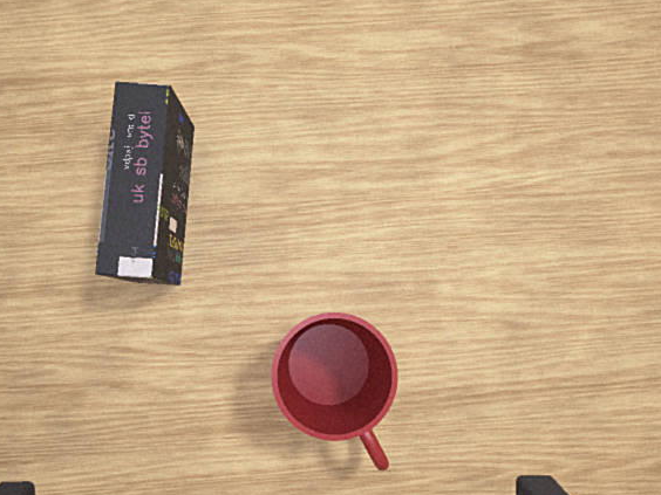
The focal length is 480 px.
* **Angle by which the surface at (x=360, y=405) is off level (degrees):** 86 degrees
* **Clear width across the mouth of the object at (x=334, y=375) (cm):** 7.4 cm
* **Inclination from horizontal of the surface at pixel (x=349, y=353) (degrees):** 0 degrees
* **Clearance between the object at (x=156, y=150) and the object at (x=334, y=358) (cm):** 9.6 cm
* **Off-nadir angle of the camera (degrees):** 9 degrees
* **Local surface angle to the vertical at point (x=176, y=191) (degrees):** 0 degrees
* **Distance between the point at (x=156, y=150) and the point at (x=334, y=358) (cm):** 20.7 cm
